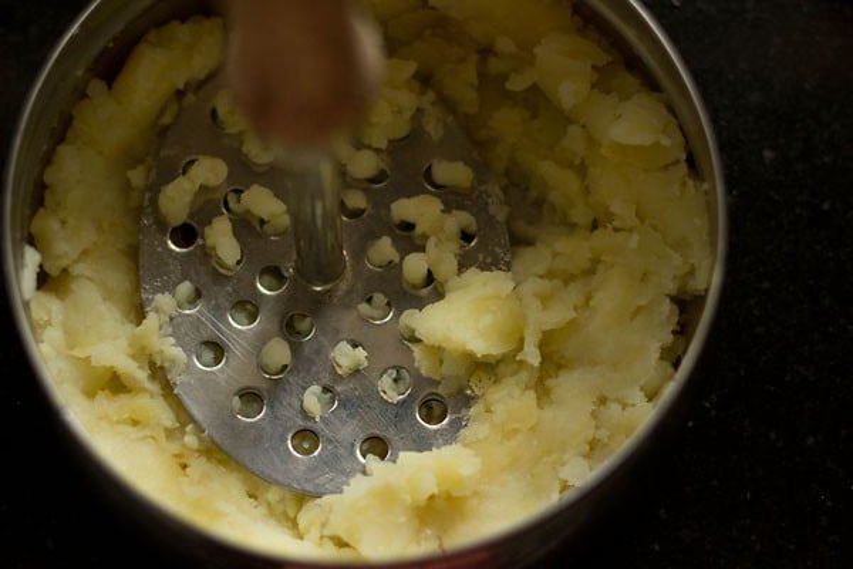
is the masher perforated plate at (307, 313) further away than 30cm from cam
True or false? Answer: true
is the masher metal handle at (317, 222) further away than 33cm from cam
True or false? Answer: true
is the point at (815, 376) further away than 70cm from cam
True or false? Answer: false
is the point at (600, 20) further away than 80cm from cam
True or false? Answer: false
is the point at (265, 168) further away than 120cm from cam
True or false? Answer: false
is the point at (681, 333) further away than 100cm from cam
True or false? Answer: false
